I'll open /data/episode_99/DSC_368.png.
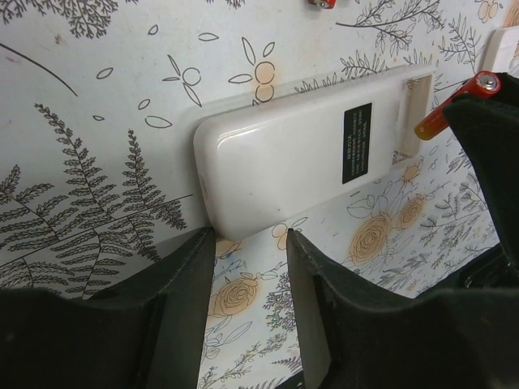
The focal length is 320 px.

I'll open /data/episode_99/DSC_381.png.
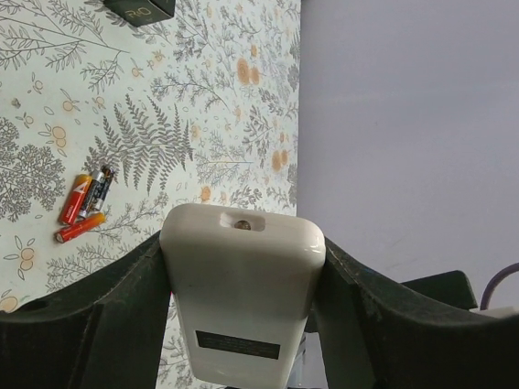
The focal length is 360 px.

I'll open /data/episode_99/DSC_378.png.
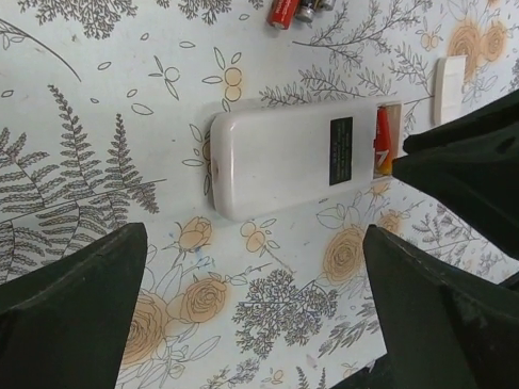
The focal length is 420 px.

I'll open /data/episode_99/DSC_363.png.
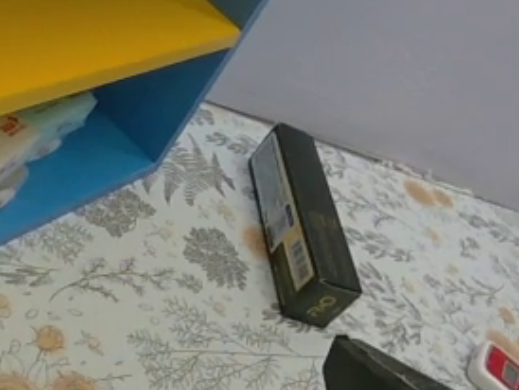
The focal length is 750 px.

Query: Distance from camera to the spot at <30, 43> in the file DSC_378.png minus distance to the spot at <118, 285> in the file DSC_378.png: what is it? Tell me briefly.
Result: Close to 2.9 cm.
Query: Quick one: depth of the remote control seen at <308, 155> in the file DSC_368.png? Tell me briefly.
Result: 13.7 cm from the camera.
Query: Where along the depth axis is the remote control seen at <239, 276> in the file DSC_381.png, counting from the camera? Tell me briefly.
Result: 12.0 cm from the camera.
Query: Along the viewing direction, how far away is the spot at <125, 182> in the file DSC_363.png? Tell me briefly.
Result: Looks like 57.1 cm.
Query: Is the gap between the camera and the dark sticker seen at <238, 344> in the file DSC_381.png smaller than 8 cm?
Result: No
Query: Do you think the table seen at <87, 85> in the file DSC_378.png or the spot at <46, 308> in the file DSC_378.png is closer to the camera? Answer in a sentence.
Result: That would be the spot at <46, 308> in the file DSC_378.png.
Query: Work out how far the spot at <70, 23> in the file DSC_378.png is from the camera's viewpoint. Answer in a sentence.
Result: It's about 15.8 cm away.
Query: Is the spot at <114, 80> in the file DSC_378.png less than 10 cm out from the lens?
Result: No
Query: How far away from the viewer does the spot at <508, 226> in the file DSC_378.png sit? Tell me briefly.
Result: About 19.5 cm.
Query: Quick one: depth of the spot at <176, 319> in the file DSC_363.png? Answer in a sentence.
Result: The camera is 50.6 cm from the spot at <176, 319> in the file DSC_363.png.
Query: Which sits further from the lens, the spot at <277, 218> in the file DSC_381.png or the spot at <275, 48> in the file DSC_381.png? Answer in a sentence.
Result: My answer is the spot at <275, 48> in the file DSC_381.png.
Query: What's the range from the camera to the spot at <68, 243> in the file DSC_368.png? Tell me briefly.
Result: Close to 12.0 cm.
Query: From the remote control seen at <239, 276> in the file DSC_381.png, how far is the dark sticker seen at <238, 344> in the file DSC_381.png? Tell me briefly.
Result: Roughly 5.0 cm.
